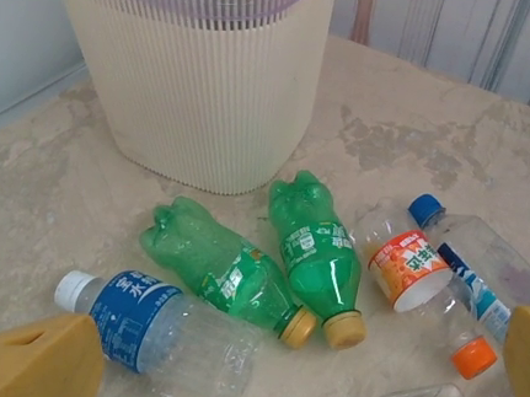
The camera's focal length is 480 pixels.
If the blue cap @ (426,207) and the green bottle @ (321,263) were swept rightward together in the camera's view, which of the green bottle @ (321,263) or the blue cap @ (426,207) would be at the back, liable to be bumped from behind?

the green bottle

Would you be wrong to say the blue cap @ (426,207) is in neither the centre nor the right of the picture?

yes

